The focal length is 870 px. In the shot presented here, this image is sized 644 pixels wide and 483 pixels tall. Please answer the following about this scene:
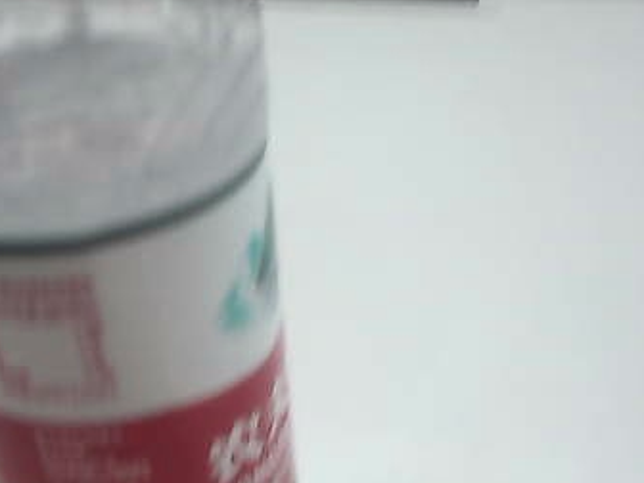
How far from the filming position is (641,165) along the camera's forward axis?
1.223ft

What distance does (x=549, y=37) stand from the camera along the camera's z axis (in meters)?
0.486

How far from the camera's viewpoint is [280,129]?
1.351ft

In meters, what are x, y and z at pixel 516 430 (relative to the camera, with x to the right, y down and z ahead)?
(0.055, 0.054, 0.254)

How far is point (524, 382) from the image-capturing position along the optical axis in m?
0.270

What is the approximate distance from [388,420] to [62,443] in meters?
0.134

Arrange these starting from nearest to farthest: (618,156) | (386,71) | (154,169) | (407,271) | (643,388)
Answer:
(154,169) → (643,388) → (407,271) → (618,156) → (386,71)

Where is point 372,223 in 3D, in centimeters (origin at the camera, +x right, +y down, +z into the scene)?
(2.0, -0.7, 34.3)

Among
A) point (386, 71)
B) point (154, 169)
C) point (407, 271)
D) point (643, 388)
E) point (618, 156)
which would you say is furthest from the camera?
point (386, 71)

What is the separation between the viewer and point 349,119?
1.362 feet

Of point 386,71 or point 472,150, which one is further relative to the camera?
point 386,71

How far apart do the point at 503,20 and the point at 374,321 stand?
0.274 metres

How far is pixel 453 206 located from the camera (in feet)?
1.154

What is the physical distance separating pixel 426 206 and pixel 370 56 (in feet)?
0.488

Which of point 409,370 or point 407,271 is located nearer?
point 409,370

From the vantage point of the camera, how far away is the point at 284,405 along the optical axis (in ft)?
0.576

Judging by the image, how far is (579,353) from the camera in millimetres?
281

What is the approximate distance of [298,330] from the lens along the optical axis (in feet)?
0.958

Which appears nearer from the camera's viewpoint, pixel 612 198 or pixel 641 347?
pixel 641 347

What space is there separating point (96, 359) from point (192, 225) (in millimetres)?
26

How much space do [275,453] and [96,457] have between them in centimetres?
4.1

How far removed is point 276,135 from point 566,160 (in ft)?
0.418

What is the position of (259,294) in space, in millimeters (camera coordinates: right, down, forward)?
(-11, 9, 151)
